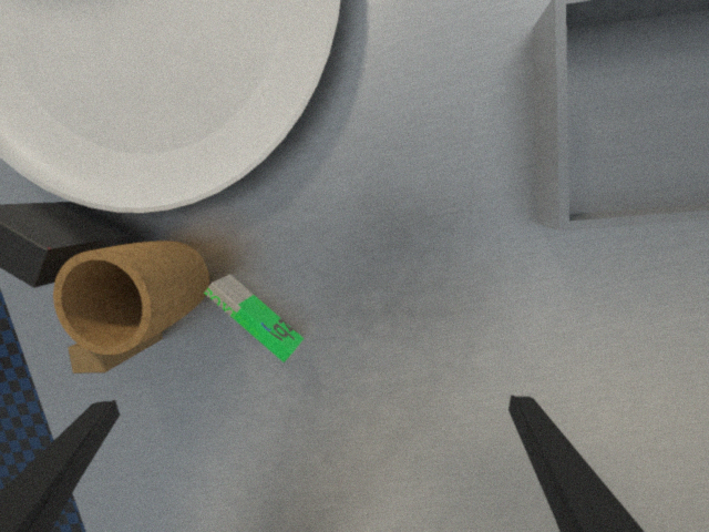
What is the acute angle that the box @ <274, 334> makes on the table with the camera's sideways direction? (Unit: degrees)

40

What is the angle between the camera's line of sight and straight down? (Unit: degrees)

13

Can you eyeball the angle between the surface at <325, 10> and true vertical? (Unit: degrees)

58

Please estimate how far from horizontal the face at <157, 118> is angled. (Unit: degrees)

0

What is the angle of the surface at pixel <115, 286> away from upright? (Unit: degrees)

3

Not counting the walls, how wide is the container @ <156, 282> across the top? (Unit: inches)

1.6

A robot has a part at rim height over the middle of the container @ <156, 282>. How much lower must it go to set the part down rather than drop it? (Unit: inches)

2.4

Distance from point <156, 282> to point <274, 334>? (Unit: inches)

2.5

